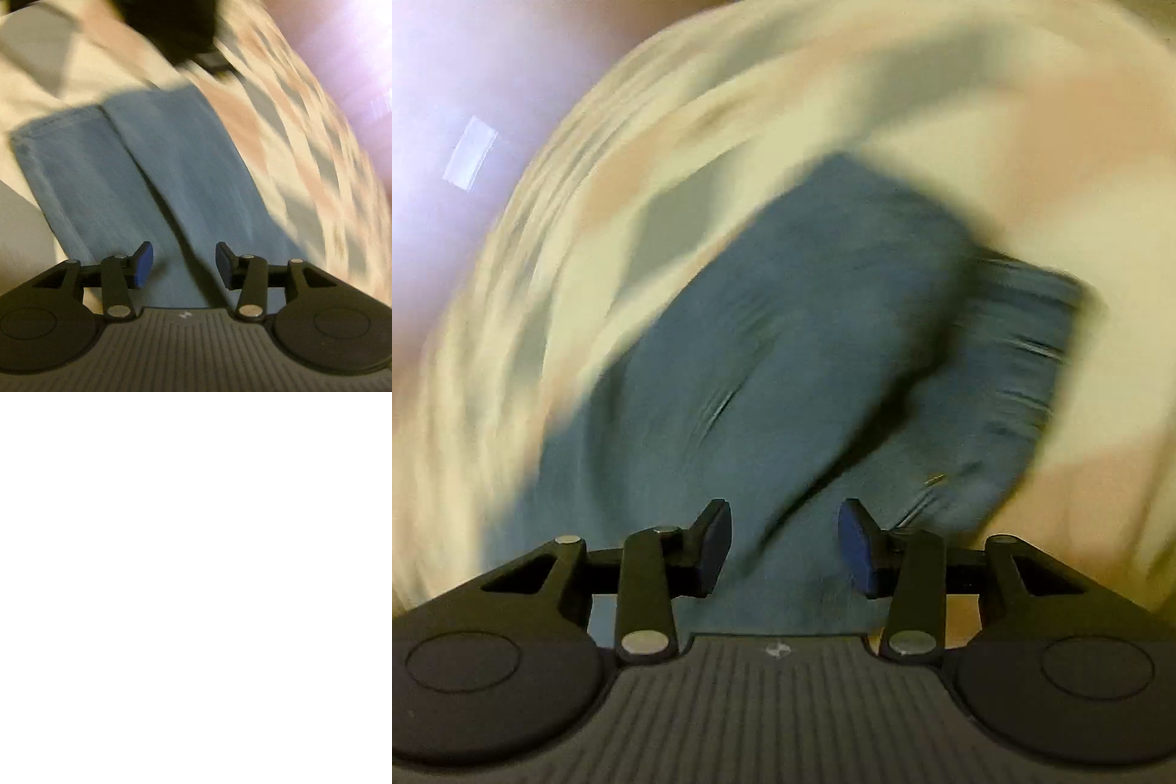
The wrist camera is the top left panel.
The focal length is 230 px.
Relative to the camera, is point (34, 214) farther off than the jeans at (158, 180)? nope
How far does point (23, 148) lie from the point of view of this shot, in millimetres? 153 millimetres.
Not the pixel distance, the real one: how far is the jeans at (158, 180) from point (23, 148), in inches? It's about 5.4 inches.
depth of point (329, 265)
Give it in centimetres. Around 39.6 centimetres.
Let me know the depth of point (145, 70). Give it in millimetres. I'd say 267 millimetres.
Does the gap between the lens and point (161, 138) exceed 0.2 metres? yep
